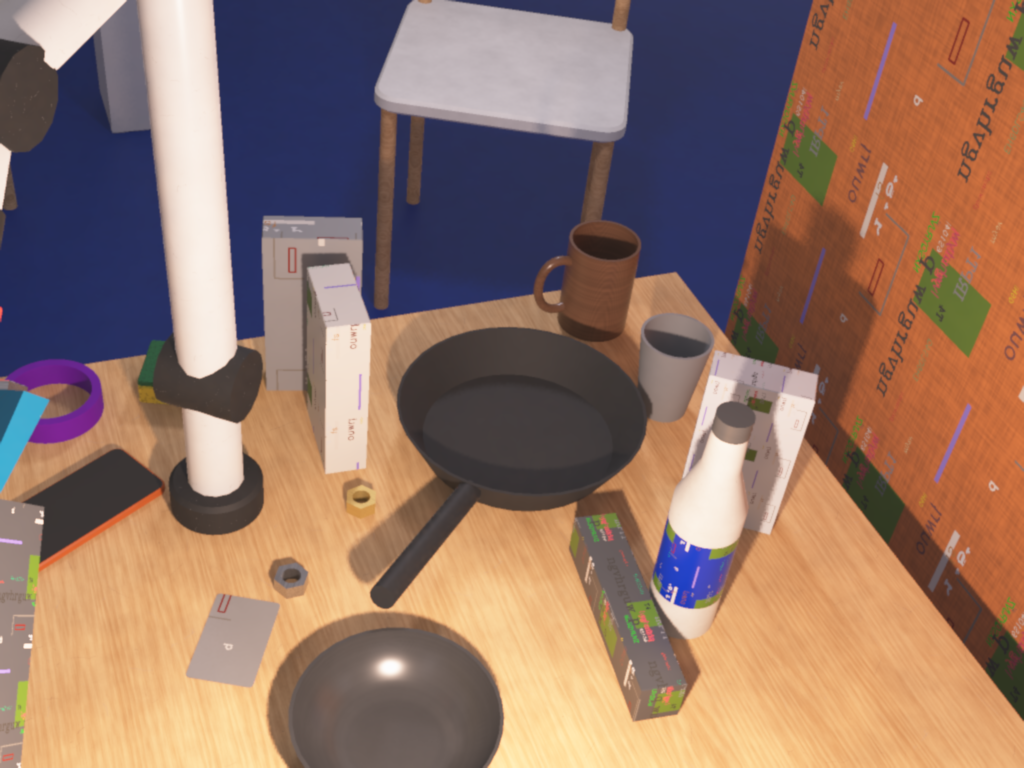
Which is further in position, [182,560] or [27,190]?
[27,190]

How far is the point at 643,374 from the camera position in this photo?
4.172 feet

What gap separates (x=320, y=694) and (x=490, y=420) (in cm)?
36.7

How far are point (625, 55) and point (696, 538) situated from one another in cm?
157.9

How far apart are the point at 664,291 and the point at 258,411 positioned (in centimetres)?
49.1

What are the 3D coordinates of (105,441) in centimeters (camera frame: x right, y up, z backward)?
(-37.9, -5.4, -120.0)

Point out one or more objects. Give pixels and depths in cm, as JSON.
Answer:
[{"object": "box", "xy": [626, 618], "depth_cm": 104.9}, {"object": "pan", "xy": [511, 429], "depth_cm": 126.2}]

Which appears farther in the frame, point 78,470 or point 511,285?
point 511,285

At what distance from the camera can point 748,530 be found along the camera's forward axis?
3.925ft

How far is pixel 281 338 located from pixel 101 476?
209 mm

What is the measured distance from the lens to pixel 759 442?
44.46 inches

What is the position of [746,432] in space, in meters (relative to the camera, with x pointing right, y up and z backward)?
(0.174, -0.036, -0.959)

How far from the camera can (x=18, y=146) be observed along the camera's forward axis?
29.20 inches

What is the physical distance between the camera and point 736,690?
1058 mm

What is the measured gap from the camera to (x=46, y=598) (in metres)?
1.058

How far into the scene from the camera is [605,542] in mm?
1109

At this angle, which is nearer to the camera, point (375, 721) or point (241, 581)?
point (375, 721)

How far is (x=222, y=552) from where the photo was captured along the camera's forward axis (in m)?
1.113
